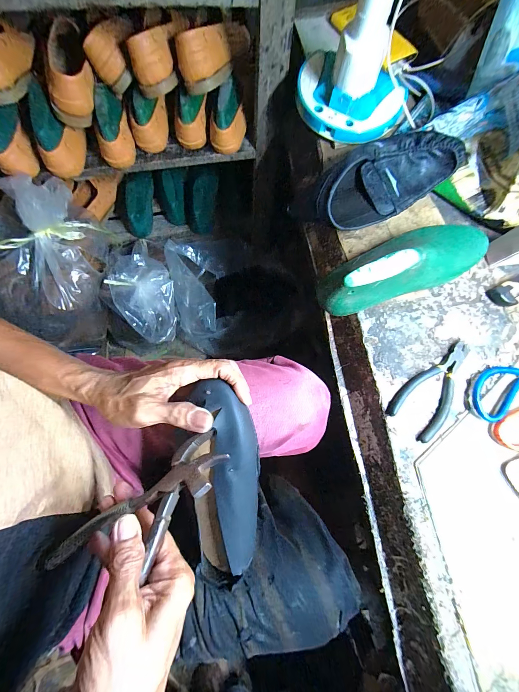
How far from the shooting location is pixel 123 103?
1.877 feet

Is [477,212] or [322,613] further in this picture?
[477,212]

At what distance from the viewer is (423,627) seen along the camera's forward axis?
339mm

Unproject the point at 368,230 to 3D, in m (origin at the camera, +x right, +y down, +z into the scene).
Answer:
(0.173, -0.185, 0.440)

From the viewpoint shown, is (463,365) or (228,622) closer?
(228,622)

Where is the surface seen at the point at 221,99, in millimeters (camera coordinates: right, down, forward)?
(-76, -490, 544)

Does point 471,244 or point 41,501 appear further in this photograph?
point 471,244

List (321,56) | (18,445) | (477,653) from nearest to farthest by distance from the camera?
(18,445)
(477,653)
(321,56)

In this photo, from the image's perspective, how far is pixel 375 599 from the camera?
31.43 inches

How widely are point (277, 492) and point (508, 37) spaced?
2.469 ft

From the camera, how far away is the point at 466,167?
0.429 m

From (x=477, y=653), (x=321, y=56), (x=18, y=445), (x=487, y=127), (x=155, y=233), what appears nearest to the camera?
(x=18, y=445)

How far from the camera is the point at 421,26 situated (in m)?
0.504

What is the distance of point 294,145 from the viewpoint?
63.1 cm

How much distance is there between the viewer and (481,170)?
0.428m

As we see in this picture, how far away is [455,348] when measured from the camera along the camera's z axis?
391mm

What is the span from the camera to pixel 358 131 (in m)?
0.447

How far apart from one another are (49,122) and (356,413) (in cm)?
77.7

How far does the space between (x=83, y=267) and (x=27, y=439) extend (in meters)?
0.488

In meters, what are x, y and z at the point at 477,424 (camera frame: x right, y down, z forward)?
(0.290, 0.104, 0.374)

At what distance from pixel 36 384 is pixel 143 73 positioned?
0.582 m

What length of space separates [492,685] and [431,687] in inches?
2.64

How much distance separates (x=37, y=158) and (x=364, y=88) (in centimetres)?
65.5
